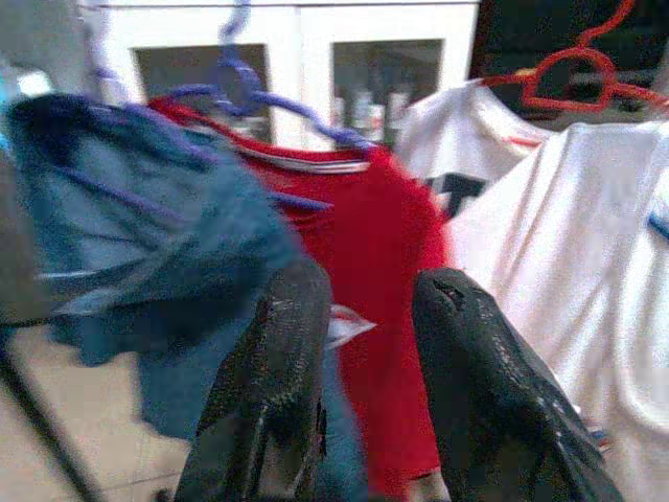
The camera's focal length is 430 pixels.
The spot at column 489, row 141: how much farther than the spot at column 613, row 215 (cm)? Digits only.
Answer:
14.0
Give me the depth of the spot at column 648, row 232. Use cm. Digits only.
Answer:
31.9
Straight-line distance, the spot at column 394, row 200 to the spot at column 370, row 129 (cm)? Digits only.
Answer:
70.3
